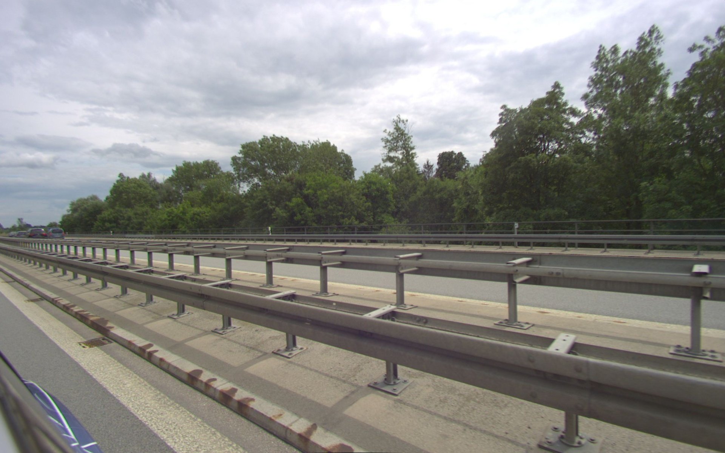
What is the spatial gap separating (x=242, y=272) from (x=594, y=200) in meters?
24.3

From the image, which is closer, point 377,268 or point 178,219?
point 377,268

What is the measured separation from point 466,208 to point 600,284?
104 feet

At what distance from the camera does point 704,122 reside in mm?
17306

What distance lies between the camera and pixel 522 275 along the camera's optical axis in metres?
3.84

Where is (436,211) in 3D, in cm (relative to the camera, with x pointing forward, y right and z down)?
(4482, 943, -164)

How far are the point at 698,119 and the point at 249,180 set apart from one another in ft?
187

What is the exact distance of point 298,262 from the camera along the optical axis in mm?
6227

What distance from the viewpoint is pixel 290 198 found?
48052 mm

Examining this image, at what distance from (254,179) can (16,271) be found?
50.1 m

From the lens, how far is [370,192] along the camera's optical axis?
151ft

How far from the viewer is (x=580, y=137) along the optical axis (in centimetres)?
2626

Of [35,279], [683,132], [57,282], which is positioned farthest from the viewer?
[683,132]

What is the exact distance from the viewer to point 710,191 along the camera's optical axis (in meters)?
19.2

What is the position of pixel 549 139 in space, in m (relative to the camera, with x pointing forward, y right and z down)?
(24.17, 12.34, -5.34)

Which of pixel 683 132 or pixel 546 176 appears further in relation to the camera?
pixel 546 176

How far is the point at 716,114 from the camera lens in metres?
17.6

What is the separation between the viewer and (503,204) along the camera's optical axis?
1192 inches

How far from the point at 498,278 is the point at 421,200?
39.9 metres

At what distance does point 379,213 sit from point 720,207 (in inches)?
1282

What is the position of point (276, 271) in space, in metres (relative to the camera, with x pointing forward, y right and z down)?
(9.43, -2.01, 1.13)

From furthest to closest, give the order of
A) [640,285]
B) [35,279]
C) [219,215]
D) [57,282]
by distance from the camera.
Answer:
[219,215] → [35,279] → [57,282] → [640,285]

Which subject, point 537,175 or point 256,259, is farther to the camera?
point 537,175
